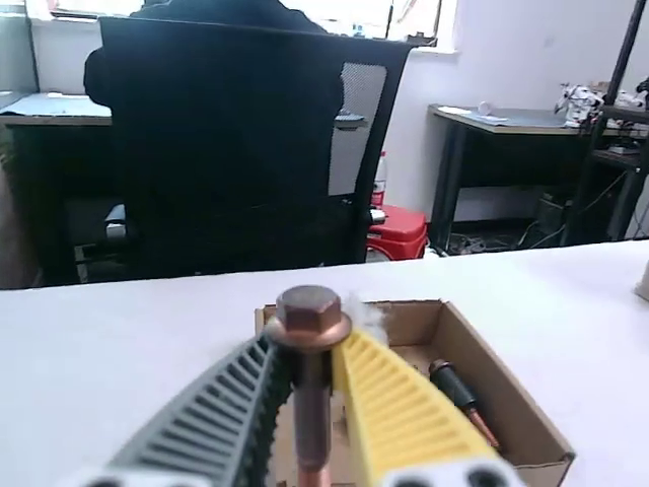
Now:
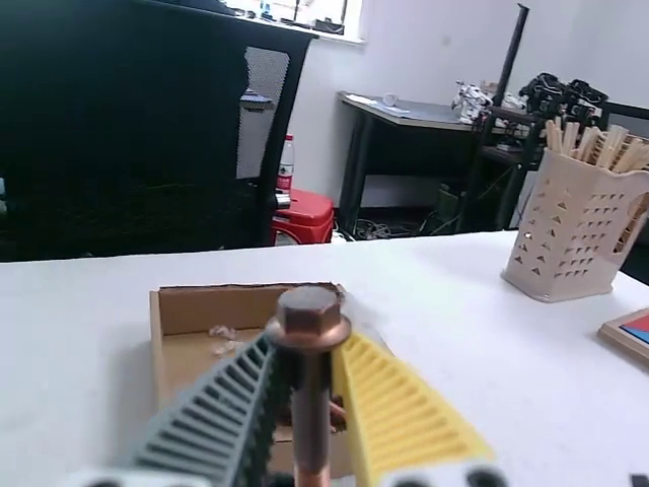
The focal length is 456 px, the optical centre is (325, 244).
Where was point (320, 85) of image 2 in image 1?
[411, 99]
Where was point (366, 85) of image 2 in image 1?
[459, 96]
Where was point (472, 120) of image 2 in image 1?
[579, 122]
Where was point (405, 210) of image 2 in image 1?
[503, 223]
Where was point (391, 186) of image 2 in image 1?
[487, 198]
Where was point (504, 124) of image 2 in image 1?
[617, 124]
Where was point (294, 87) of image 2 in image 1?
[388, 101]
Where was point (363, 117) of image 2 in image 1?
[456, 128]
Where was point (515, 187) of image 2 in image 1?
[633, 193]
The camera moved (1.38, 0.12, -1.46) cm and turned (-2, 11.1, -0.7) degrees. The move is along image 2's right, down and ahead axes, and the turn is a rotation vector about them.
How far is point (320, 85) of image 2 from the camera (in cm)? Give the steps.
Same point in image 1: (411, 99)
Lens distortion: small
Corrected for the turn = (411, 99) rotated by (2, -11.1, 0.7) degrees = (324, 85)
Shift in x = 324 - 320 = 4 px, too small to triangulate
Estimated depth: about 229.7 cm
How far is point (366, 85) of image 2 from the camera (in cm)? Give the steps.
Same point in image 1: (459, 96)
Lens distortion: small
Corrected for the turn = (459, 96) rotated by (2, -11.1, 0.7) degrees = (370, 85)
Shift in x = 370 - 366 = 4 px, too small to triangulate
Estimated depth: about 237.5 cm
